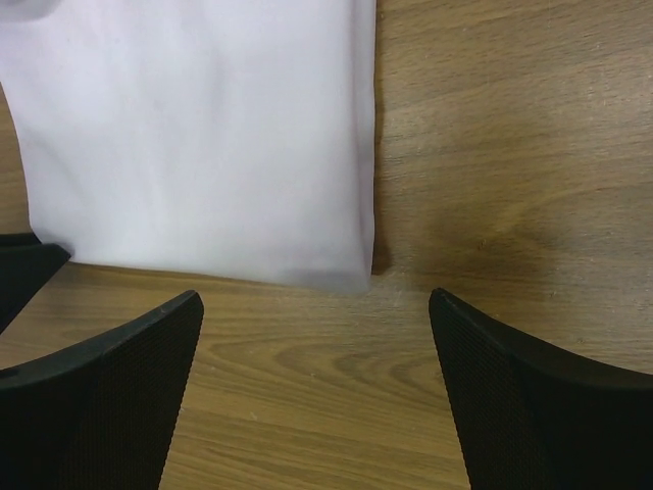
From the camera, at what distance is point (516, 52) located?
0.462ft

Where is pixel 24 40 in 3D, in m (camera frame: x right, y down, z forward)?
(-0.169, -0.115, 0.220)

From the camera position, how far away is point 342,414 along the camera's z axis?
0.209 metres

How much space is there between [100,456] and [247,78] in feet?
0.500

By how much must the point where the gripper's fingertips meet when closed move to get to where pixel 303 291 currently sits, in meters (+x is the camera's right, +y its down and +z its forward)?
(-0.007, 0.003, 0.052)

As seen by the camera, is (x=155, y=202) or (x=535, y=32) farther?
(x=155, y=202)

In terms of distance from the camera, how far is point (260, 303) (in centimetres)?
21.4

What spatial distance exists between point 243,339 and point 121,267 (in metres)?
0.097

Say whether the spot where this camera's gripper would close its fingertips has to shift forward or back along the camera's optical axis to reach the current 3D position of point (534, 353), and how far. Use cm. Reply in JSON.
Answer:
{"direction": "back", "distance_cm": 6.4}

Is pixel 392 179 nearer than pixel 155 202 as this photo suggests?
Yes

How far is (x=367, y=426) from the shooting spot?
0.205 m

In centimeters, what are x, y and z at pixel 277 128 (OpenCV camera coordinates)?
(-2.3, -5.3, 17.7)

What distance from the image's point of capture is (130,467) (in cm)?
9.6

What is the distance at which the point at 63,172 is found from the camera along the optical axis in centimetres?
23.1

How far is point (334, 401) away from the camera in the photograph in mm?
209

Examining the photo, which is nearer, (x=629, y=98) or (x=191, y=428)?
(x=629, y=98)

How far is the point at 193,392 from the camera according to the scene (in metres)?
0.253

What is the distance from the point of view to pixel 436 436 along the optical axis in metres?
0.190

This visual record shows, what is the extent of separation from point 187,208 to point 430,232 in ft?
0.389

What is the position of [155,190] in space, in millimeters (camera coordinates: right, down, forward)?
(-90, -29, 206)

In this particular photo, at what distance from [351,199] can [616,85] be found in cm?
10.0

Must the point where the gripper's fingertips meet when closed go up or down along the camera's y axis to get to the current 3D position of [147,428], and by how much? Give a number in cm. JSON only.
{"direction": "down", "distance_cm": 2.8}

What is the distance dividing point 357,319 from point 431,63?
4.52 inches

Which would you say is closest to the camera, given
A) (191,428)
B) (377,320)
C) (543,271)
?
(543,271)

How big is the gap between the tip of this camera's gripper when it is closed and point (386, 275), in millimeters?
46

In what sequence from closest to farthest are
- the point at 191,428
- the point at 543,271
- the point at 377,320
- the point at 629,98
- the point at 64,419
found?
the point at 64,419
the point at 629,98
the point at 543,271
the point at 377,320
the point at 191,428

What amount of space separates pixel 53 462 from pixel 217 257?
0.133 m
